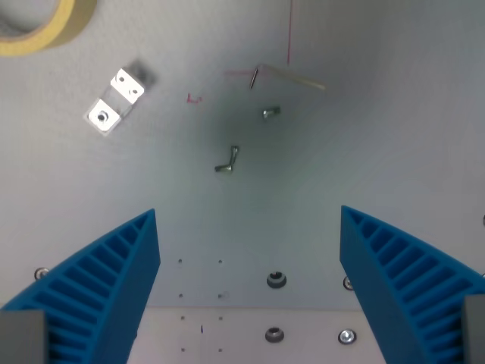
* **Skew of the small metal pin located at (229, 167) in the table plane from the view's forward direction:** 39 deg
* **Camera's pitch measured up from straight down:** 19 deg
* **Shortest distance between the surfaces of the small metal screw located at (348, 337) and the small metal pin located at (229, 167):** 18.8 centimeters
